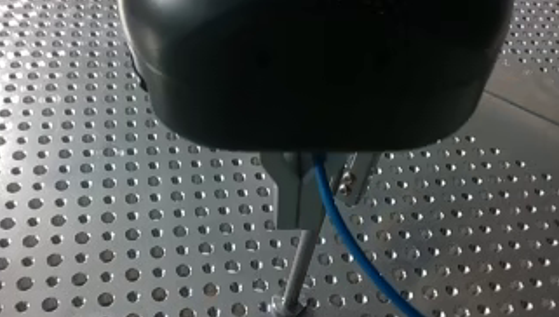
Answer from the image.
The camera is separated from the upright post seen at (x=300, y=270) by 262 mm.
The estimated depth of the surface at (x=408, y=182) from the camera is 374 mm.
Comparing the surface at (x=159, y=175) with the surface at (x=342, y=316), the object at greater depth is the surface at (x=159, y=175).
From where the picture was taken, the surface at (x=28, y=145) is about 350 mm away.
